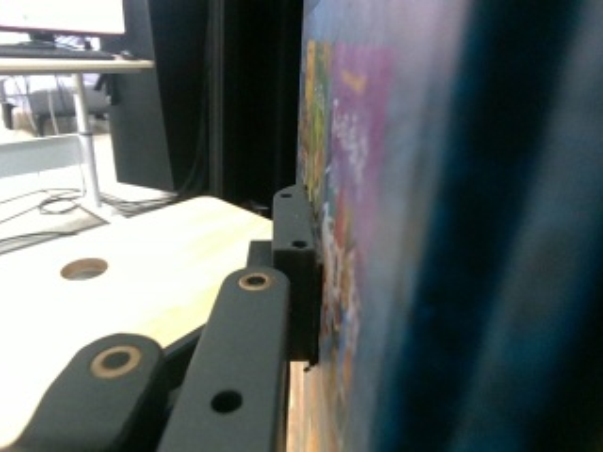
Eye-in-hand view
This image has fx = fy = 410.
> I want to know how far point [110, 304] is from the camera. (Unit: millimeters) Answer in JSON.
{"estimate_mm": 394}
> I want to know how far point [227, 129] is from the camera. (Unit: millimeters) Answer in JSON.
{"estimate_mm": 1543}
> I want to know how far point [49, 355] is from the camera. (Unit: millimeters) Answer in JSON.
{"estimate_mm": 328}
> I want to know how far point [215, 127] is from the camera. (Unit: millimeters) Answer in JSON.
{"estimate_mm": 1540}
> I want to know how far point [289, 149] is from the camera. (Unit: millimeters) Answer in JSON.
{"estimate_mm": 1551}
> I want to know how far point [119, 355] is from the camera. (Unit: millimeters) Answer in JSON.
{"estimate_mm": 66}
